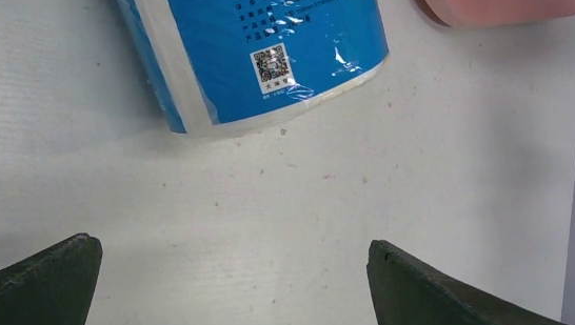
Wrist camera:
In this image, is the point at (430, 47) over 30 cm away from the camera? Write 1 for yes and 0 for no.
1
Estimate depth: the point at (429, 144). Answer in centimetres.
42.7 cm
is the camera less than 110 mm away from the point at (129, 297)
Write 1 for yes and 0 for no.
0
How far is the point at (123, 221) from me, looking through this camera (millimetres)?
230 mm
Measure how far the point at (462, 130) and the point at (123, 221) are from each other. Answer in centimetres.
35.4 cm
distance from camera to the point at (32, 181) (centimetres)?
20.0 cm
